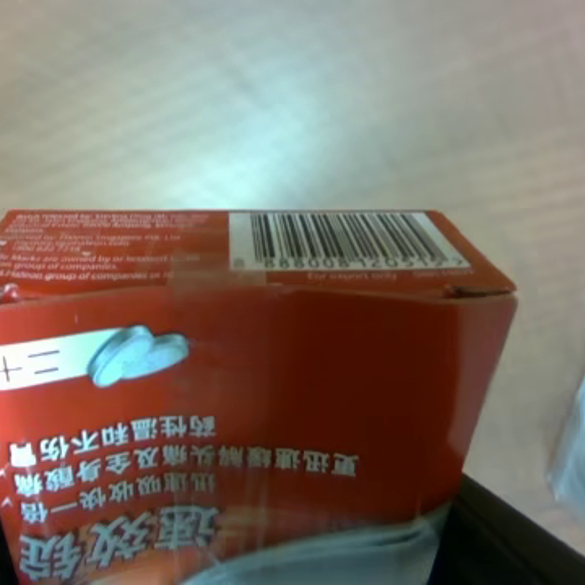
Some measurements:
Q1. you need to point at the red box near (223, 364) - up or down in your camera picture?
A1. up

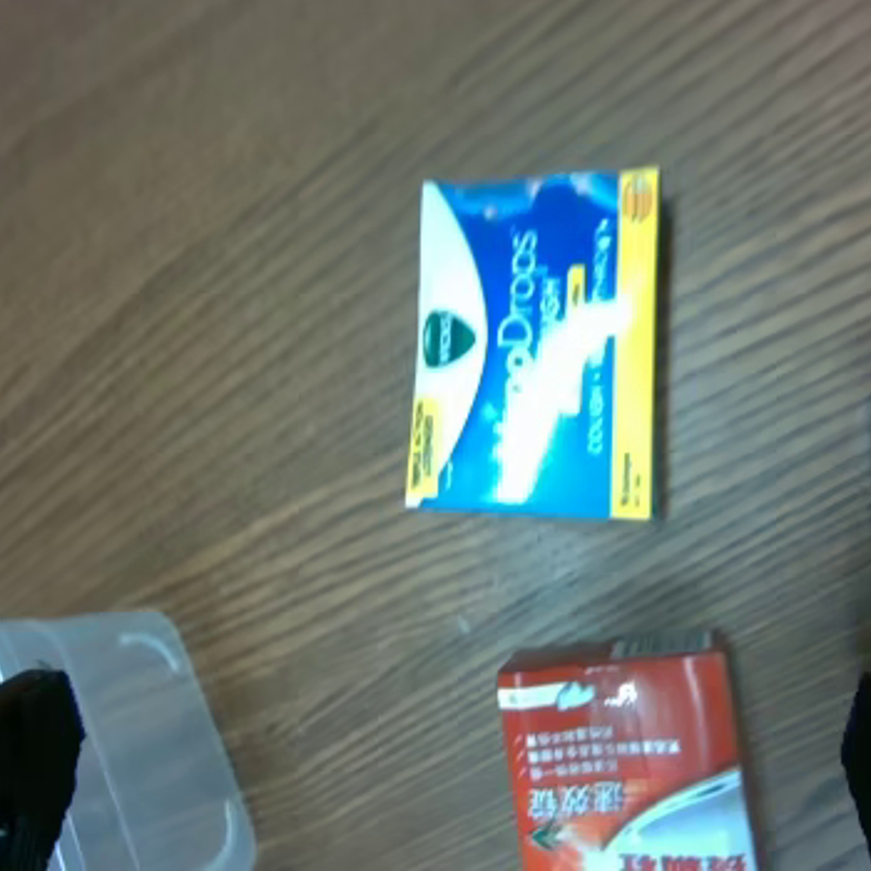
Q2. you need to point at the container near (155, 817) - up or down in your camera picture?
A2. down

